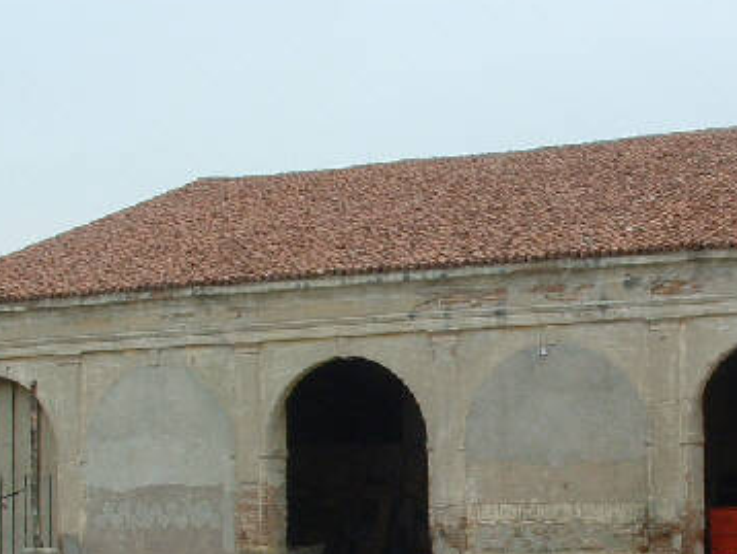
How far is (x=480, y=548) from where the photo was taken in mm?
26600

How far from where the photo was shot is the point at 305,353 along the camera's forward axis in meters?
28.0

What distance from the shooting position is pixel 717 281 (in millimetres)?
25255

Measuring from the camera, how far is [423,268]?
26.9 metres

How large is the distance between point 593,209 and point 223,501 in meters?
7.19

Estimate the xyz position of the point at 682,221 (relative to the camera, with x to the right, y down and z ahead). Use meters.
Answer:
(4.47, -0.80, 26.32)

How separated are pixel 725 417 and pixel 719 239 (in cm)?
580

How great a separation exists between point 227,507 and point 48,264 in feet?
18.9

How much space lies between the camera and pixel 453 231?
2822 centimetres

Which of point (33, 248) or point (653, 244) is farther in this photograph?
point (33, 248)

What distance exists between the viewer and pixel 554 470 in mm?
26265

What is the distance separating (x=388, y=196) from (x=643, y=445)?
25.0 feet

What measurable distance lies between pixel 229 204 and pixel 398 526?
6.49 meters

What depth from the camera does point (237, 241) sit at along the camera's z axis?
30.4 metres

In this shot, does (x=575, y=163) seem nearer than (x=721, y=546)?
No

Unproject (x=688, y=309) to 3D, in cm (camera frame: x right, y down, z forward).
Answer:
(441, 44, 2541)

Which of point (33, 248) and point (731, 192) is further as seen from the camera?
point (33, 248)

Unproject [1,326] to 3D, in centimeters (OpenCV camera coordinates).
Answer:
(-587, 81, 3033)

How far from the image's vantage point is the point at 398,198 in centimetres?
3102

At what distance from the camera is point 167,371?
28.9 meters

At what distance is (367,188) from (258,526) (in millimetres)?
7013
